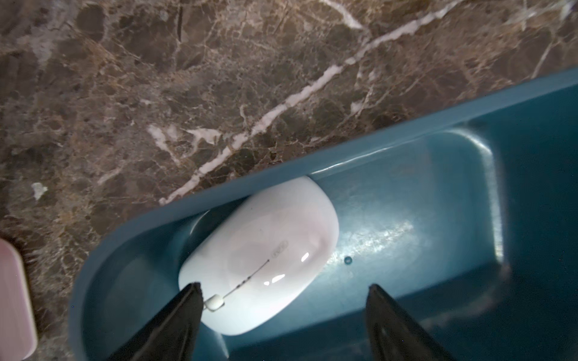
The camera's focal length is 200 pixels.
The large white mouse near column 269, row 248 is located 21 millimetres from the end effector's fingertips.
